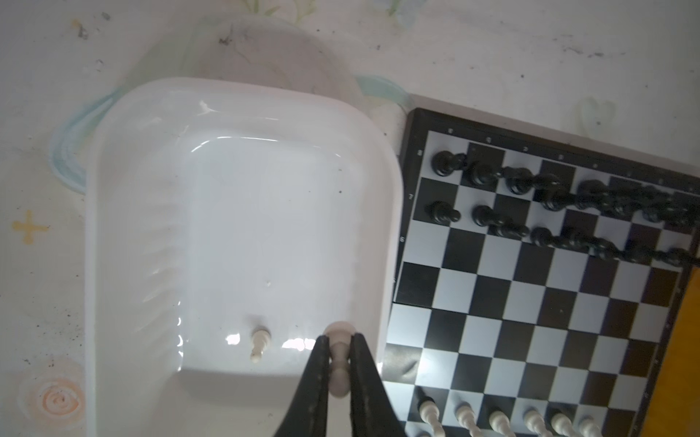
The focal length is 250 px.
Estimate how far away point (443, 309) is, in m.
0.20
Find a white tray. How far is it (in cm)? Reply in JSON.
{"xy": [244, 182], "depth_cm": 19.1}
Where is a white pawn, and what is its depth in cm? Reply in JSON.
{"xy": [465, 416], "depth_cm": 20.7}
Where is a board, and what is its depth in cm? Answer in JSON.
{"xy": [523, 326], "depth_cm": 21.1}
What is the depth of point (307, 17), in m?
0.19
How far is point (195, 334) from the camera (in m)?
0.20
